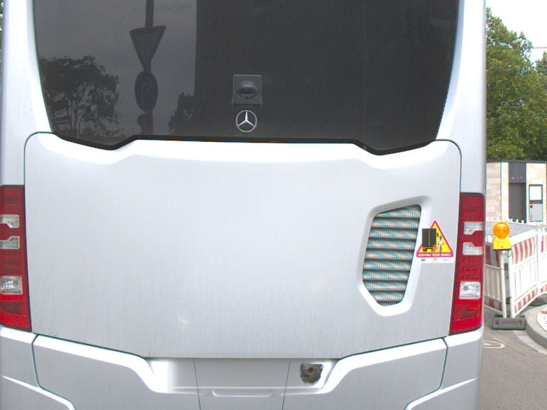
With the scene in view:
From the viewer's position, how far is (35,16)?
3819 mm

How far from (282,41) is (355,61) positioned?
1.21ft

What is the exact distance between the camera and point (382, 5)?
375 cm

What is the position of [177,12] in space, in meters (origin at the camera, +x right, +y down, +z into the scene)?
(-0.46, -0.88, 3.73)

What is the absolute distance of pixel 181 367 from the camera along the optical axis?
3.81 metres

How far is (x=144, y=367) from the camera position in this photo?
382 centimetres

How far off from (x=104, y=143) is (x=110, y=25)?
0.54 metres

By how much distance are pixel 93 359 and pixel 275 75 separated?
62.1 inches

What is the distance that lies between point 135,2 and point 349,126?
3.95ft

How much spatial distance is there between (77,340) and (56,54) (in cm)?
132

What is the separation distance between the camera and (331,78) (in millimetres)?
3797

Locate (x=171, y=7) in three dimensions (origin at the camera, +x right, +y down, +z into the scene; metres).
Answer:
(-0.49, -0.90, 3.75)

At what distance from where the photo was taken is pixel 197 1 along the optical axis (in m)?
3.82

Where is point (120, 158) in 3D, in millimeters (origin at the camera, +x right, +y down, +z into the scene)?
(-742, -214, 3793)

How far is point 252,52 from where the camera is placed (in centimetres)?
380

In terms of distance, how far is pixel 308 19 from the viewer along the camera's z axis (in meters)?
3.83

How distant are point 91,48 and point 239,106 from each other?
764mm

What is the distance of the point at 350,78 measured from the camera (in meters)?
3.78
